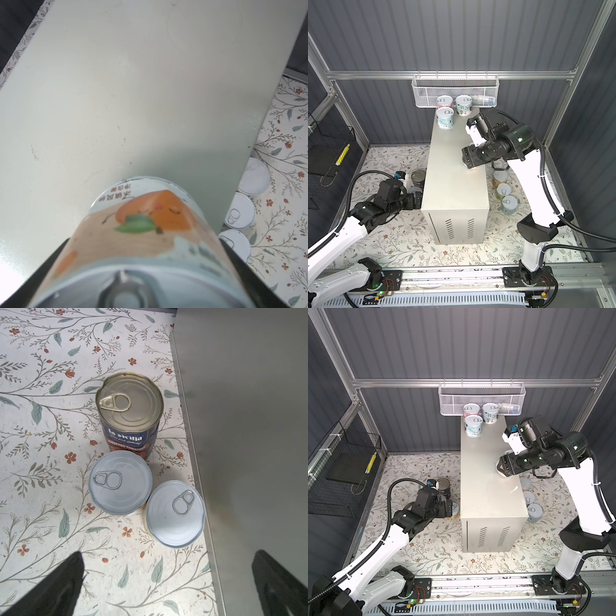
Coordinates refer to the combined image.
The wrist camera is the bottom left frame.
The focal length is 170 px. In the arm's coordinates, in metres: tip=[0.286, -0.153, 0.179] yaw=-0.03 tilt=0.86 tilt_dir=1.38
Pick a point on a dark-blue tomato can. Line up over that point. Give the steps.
Dark-blue tomato can: at (129, 414)
Going straight down, the gripper lands at: (145, 546)
Offset right in the image: about -0.030 m
Offset up in the image: about 0.128 m
Image right, in the arm's axes = (cos(yaw), sin(yaw)) = (cos(-0.03), sin(-0.03)) = (1.000, -0.030)
Image up, in the arm's axes = (-sin(yaw), cos(yaw)) = (0.030, 1.000)
Move = offset right * image right + offset up * image up = -0.030 * (1.000, -0.030) + 0.128 * (0.030, 1.000) = (-0.026, 0.129) m
Goal = tip + move = (0.286, -0.153) + (-0.026, 0.129) = (0.260, -0.024) m
Length of the move = sqrt((-0.026)^2 + 0.129^2) = 0.132 m
Lined up already (within 0.02 m)? 0.132 >= 0.02, so no
